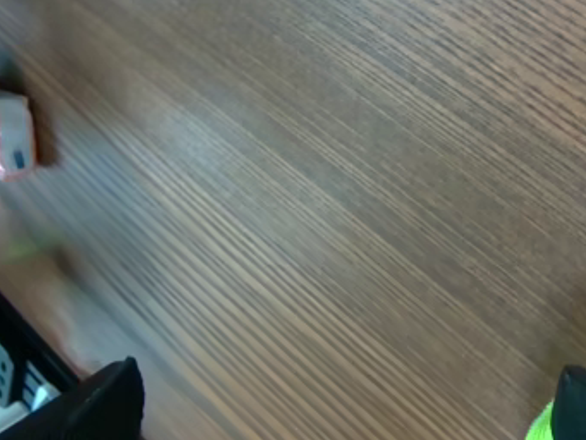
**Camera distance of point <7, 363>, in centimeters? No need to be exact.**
around 44 cm

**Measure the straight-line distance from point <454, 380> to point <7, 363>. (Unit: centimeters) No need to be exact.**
around 34 cm

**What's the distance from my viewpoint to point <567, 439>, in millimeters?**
around 87 mm

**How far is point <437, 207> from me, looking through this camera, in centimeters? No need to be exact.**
around 22 cm

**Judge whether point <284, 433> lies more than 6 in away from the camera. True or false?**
true

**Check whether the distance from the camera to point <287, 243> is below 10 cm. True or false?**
false

